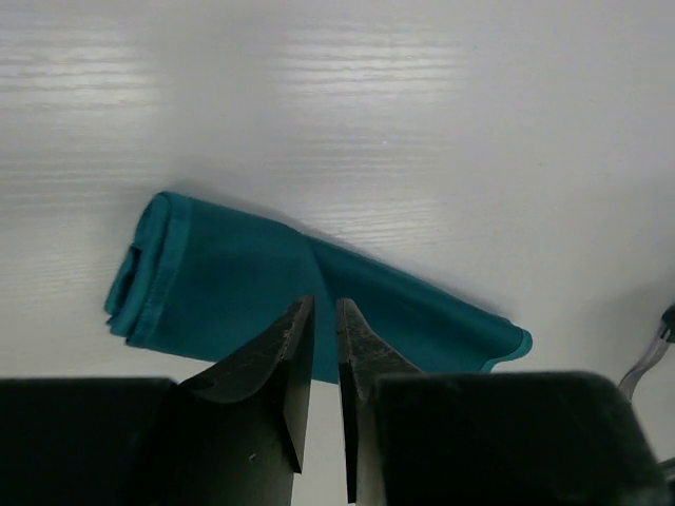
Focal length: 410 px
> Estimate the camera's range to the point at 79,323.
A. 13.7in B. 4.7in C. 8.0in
C. 8.0in
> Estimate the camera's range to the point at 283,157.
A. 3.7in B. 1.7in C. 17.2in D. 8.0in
D. 8.0in
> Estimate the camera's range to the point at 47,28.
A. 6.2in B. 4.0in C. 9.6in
A. 6.2in
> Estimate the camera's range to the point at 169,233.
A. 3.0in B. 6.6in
B. 6.6in
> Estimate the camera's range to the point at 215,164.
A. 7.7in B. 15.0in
A. 7.7in
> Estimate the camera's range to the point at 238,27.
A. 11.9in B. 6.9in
B. 6.9in
